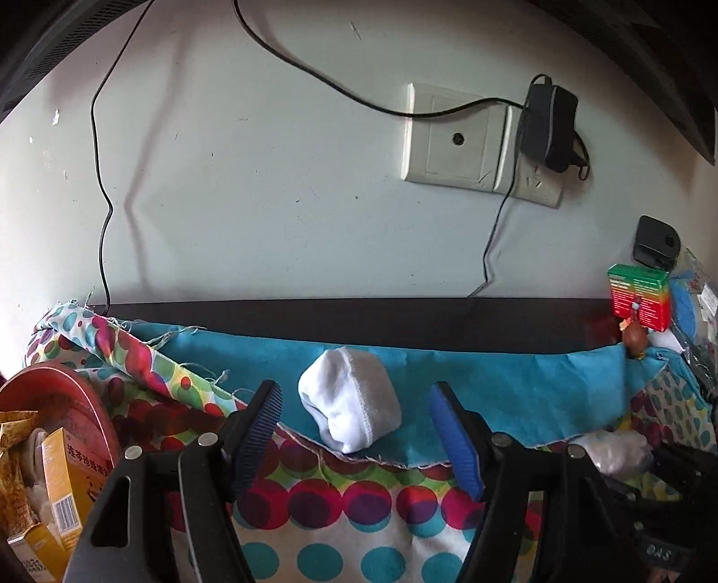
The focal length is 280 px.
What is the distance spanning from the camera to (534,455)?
61 millimetres

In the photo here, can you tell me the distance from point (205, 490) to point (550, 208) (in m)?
0.323

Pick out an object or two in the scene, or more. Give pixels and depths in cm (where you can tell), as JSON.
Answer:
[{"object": "bag", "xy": [619, 453]}, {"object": "black adapter", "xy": [550, 128], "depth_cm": 12.8}, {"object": "blue cloth", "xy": [516, 390], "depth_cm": 18.8}, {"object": "rolled white sock", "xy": [350, 399], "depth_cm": 14.0}, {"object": "red round tin", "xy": [59, 399]}]

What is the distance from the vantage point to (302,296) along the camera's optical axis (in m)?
0.277

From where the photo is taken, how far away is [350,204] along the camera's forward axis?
0.719 ft

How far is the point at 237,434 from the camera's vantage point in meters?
0.073

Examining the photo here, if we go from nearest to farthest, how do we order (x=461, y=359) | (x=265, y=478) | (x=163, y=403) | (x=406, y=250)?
(x=265, y=478) < (x=163, y=403) < (x=461, y=359) < (x=406, y=250)

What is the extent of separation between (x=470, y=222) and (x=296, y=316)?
0.606 feet

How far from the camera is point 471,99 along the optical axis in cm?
15.5

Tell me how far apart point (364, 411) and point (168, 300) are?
0.261m

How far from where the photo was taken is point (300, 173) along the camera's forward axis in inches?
7.80

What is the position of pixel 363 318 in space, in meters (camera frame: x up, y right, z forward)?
(-0.009, 0.008, 0.255)

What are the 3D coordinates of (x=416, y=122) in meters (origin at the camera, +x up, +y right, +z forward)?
(0.141, 0.046, 0.171)

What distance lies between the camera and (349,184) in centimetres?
20.7

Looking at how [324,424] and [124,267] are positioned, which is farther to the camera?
[124,267]

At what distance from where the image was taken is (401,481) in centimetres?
13.8

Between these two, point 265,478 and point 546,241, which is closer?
point 265,478

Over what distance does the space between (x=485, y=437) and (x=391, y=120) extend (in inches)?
8.25
